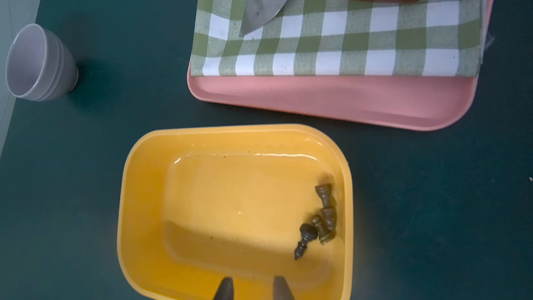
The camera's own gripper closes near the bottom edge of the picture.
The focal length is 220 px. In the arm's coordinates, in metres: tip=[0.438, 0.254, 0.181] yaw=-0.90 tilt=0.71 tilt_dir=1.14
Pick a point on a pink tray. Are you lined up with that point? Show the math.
Pink tray: at (415, 103)
Spot straight below the gripper: (300, 239)
Offset right in the image ≈ 0.112 m
Offset up in the image ≈ 0.125 m
Image right, in the arm's axes = (cos(yaw), sin(yaw)) = (cos(-0.90), sin(-0.90)) = (0.622, -0.783)
Image up, in the arm's axes = (-sin(yaw), cos(yaw)) = (0.783, 0.622)
Move = offset right × image right + offset up × image up = 0.112 × (0.622, -0.783) + 0.125 × (0.783, 0.622) = (0.168, -0.010) m
Target = tip + move = (0.438, 0.254) + (0.168, -0.010) = (0.606, 0.244) m
Distance to move = √(0.168² + (-0.010)²) = 0.168 m
Lined up (within 0.02 m)? 0.168 ≥ 0.02, so no
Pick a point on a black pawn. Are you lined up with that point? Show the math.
Black pawn: at (309, 231)
Spot straight below the gripper: (300, 239)
Offset right in the image ≈ 0.010 m
Offset up in the image ≈ 0.008 m
Image right, in the arm's axes = (cos(yaw), sin(yaw)) = (cos(-0.90), sin(-0.90)) = (0.622, -0.783)
Image up, in the arm's axes = (-sin(yaw), cos(yaw)) = (0.783, 0.622)
Move = offset right × image right + offset up × image up = 0.010 × (0.622, -0.783) + 0.008 × (0.783, 0.622) = (0.012, -0.003) m
Target = tip + move = (0.438, 0.254) + (0.012, -0.003) = (0.450, 0.251) m
Distance to move = √(0.012² + (-0.003)²) = 0.012 m
Lined up (within 0.02 m)? 0.012 < 0.02, so yes
